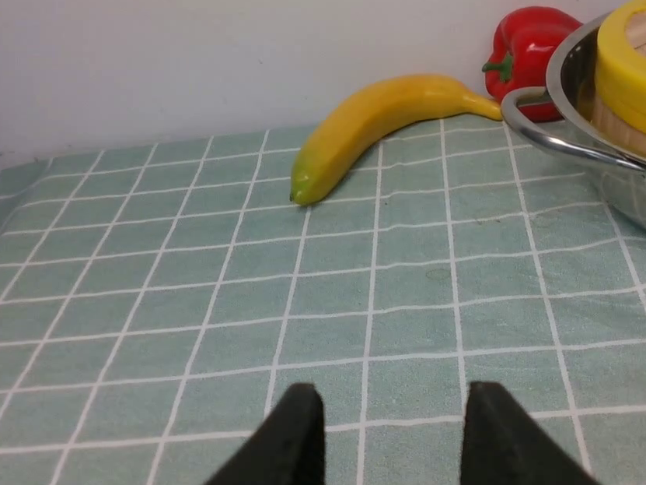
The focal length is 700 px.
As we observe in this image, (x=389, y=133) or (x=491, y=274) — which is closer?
(x=491, y=274)

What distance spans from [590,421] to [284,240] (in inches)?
8.70

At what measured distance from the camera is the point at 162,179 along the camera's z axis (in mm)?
541

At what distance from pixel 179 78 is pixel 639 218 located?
0.37m

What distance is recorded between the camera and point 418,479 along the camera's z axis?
28.5 centimetres

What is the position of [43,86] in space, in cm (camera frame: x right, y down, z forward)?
(-22.1, -12.3, 58.4)

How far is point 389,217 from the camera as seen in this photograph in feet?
1.46

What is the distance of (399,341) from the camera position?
352 mm

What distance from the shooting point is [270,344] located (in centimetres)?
36.8

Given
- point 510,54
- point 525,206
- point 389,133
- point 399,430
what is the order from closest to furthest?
point 399,430 < point 525,206 < point 510,54 < point 389,133

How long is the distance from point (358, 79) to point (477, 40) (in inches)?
3.80

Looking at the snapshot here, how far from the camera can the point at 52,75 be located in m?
0.58

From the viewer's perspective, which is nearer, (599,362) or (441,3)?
(599,362)

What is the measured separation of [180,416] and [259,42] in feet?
1.03

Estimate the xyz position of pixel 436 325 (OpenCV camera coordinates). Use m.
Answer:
(0.058, 0.042, 0.356)

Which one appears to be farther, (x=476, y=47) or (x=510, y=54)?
(x=476, y=47)

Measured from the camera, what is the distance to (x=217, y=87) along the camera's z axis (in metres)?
0.57

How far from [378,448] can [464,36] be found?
0.35m

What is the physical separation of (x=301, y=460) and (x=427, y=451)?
22.1 centimetres

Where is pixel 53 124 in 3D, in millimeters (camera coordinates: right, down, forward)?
(-221, -97, 604)

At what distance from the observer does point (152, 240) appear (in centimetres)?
47.4

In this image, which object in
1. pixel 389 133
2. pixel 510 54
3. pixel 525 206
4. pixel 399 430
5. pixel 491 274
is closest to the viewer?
pixel 399 430

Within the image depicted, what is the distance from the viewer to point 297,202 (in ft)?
1.53
